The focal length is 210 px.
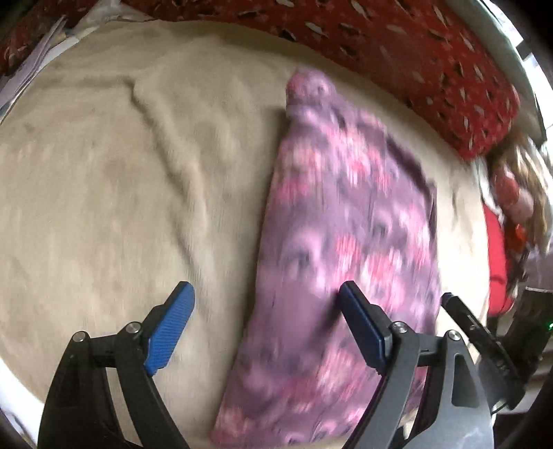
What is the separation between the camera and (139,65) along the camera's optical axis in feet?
0.571

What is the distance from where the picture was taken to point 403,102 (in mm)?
340

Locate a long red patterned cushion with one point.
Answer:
(397, 51)

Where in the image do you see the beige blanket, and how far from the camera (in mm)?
(138, 190), 136 mm

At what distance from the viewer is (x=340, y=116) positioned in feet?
0.481

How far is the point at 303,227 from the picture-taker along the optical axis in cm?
11.0

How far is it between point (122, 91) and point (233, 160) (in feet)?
0.527

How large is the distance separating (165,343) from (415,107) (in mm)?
556

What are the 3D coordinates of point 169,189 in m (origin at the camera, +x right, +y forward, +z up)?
(-0.073, 0.144, 0.028)

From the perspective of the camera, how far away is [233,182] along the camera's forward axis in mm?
160

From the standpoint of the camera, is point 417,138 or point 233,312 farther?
point 417,138

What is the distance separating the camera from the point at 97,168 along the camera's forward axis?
0.431 ft

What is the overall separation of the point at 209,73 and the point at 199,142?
4.27 inches

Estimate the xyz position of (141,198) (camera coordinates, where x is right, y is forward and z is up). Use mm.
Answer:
(-93, 136, 21)

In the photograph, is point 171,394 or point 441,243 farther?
point 441,243

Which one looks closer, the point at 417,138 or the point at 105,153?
the point at 105,153

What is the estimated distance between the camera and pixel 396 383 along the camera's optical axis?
0.042m

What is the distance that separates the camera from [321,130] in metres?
0.135
